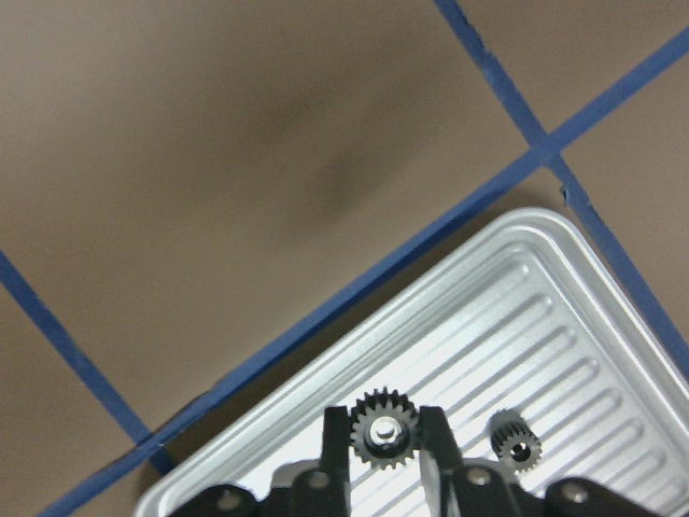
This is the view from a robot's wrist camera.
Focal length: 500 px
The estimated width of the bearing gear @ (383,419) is 19 mm.
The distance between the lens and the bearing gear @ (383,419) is 145 mm.
